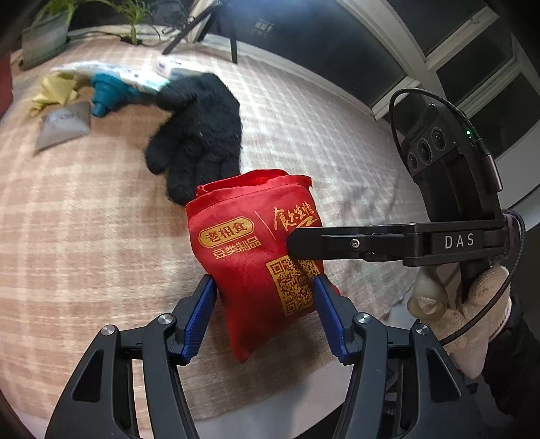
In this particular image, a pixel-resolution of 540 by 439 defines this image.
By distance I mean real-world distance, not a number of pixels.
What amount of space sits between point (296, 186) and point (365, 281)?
0.701ft

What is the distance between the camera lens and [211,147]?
0.686ft

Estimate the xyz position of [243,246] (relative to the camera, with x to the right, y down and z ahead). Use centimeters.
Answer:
(-1.3, 1.3, 12.1)

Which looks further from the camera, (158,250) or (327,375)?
(327,375)

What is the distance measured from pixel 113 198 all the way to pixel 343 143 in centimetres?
47.1

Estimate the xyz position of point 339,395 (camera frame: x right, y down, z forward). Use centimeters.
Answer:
(8.9, 20.8, 17.6)

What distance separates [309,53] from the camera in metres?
0.499

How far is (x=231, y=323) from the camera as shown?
0.120 m

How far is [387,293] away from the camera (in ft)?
0.970

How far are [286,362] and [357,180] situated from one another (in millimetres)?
362

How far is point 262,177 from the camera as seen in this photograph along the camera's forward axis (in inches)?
5.74

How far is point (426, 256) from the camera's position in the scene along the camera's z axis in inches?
3.07

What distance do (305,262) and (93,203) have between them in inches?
7.41

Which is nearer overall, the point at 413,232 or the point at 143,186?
the point at 413,232

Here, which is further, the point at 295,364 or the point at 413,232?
the point at 295,364

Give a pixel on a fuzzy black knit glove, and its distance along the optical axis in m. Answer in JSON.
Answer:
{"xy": [199, 134], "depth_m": 0.199}

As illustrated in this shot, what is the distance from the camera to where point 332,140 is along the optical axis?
0.416 meters

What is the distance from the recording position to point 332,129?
1.468 ft
